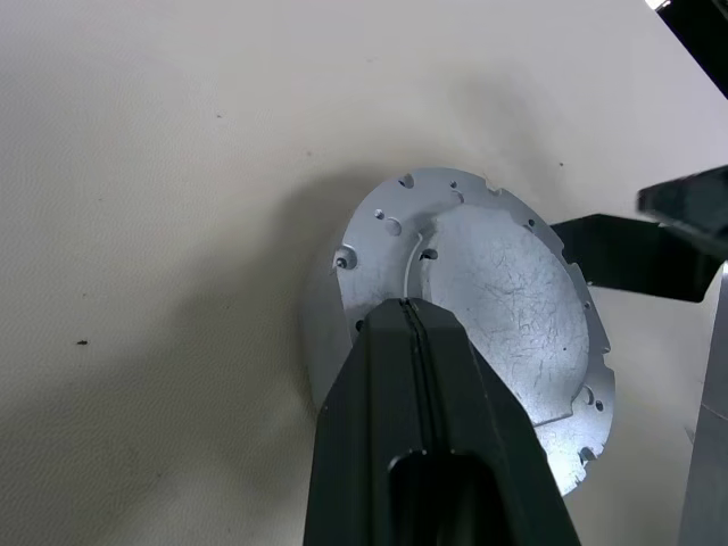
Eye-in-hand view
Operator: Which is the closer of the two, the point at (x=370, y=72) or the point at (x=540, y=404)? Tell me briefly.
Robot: The point at (x=540, y=404), by the look of it.
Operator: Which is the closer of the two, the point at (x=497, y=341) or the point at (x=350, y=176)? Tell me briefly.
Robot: The point at (x=497, y=341), by the look of it.
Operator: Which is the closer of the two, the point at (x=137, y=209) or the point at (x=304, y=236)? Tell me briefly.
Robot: The point at (x=137, y=209), by the look of it.
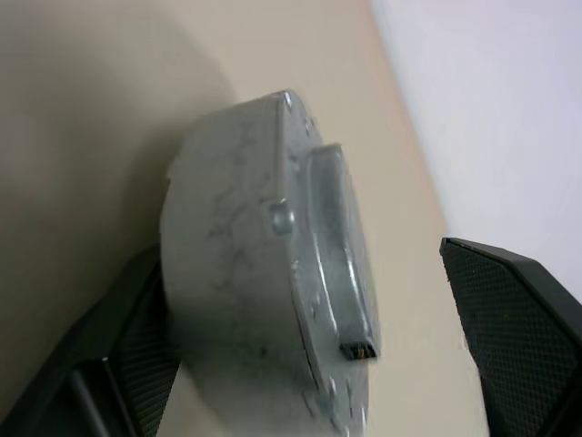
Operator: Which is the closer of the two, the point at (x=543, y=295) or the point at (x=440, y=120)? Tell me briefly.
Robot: The point at (x=543, y=295), by the look of it.
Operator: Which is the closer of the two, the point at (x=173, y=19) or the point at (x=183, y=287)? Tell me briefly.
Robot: The point at (x=183, y=287), by the look of it.
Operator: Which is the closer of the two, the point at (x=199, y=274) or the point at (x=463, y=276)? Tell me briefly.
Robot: The point at (x=199, y=274), by the look of it.
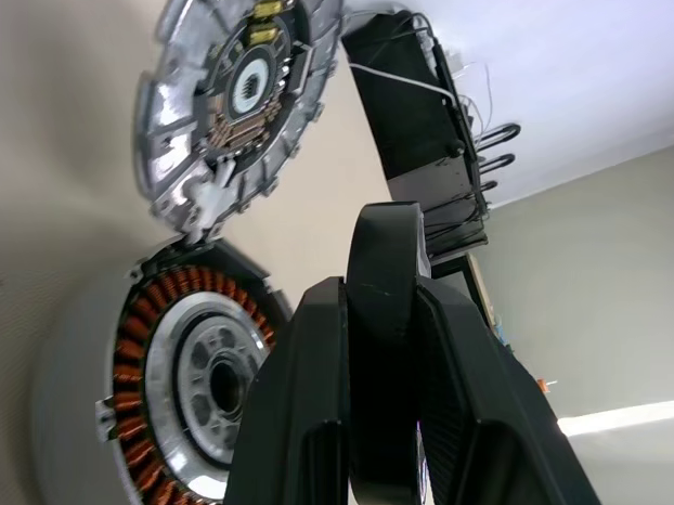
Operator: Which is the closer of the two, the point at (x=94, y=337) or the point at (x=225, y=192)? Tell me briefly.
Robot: The point at (x=94, y=337), by the look of it.
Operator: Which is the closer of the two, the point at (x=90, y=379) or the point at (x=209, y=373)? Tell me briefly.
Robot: The point at (x=90, y=379), by the look of it.
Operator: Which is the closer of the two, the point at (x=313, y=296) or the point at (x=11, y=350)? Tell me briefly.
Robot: The point at (x=313, y=296), by the look of it.
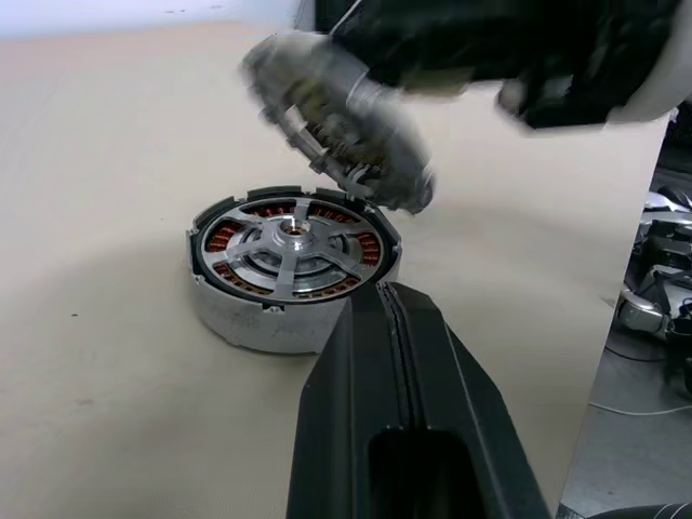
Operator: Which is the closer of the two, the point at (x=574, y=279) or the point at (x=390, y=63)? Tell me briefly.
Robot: The point at (x=390, y=63), by the look of it.
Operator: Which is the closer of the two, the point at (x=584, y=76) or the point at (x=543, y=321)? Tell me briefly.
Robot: The point at (x=584, y=76), by the look of it.
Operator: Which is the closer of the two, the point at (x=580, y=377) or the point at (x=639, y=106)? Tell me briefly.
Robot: The point at (x=639, y=106), by the look of it.
